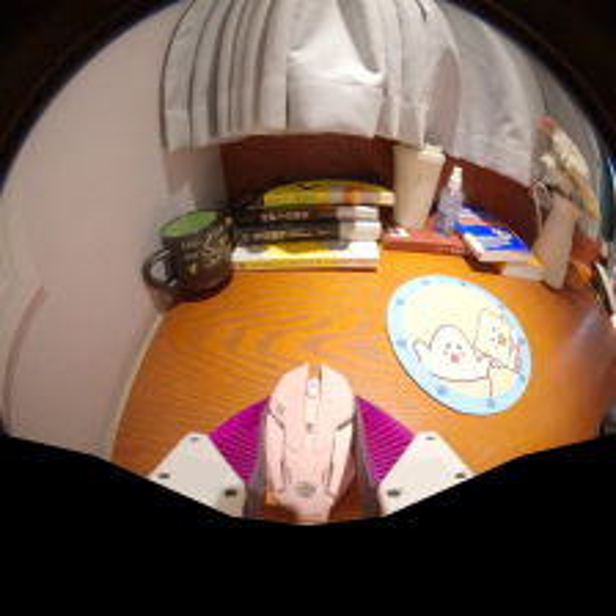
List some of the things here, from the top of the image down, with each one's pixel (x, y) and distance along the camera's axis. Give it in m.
- white cup with lid: [416, 171]; 0.312 m
- book: [312, 191]; 0.346 m
- clear spray bottle: [452, 196]; 0.319 m
- book: [279, 213]; 0.339 m
- book: [328, 229]; 0.338 m
- book: [485, 235]; 0.343 m
- book: [394, 237]; 0.368 m
- black mug: [196, 246]; 0.251 m
- book: [325, 254]; 0.329 m
- round cartoon mouse pad: [452, 336]; 0.245 m

